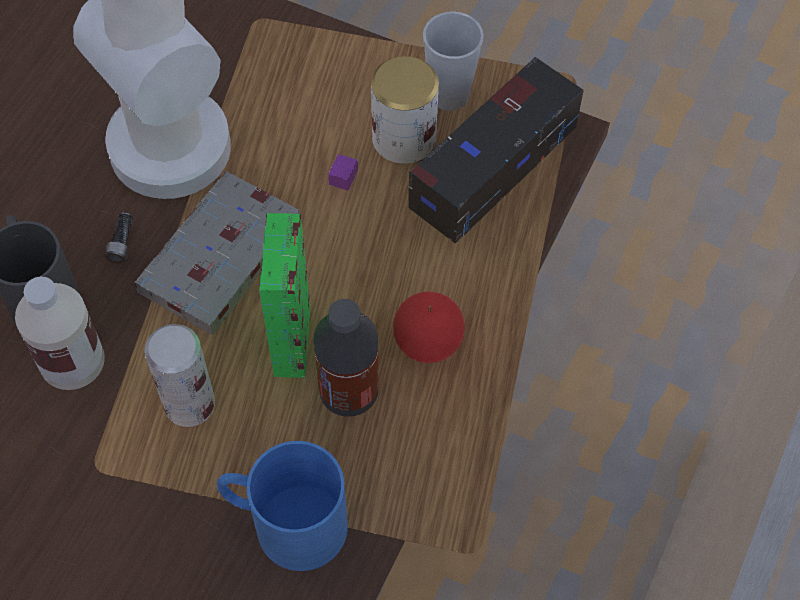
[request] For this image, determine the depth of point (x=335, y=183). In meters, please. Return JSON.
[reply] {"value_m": 1.52}
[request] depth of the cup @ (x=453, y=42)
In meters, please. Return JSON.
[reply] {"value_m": 1.55}
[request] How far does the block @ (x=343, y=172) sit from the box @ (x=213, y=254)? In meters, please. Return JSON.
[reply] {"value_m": 0.18}
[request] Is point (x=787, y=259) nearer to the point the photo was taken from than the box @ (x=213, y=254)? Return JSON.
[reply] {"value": false}
